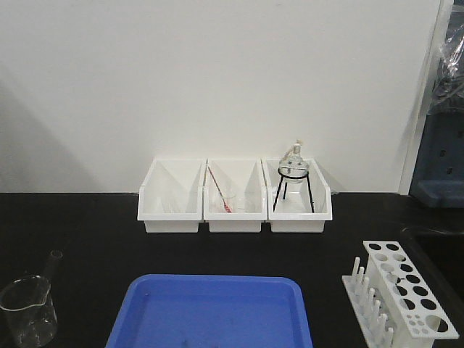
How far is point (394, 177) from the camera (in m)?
1.078
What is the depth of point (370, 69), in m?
0.948
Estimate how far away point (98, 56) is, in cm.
93.6
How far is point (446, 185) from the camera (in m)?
1.039
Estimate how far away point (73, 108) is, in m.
0.989
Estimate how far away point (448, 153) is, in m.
1.005
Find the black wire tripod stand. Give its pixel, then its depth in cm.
(282, 177), 104.1 cm
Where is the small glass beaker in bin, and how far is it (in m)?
(228, 204), 0.992 m
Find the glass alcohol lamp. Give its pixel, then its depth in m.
(293, 173), 0.948 m
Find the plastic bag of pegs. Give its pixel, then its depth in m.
(448, 80), 0.867 m
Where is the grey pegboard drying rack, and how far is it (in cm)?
(443, 132), 98.2 cm
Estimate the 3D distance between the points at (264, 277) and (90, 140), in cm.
64.4
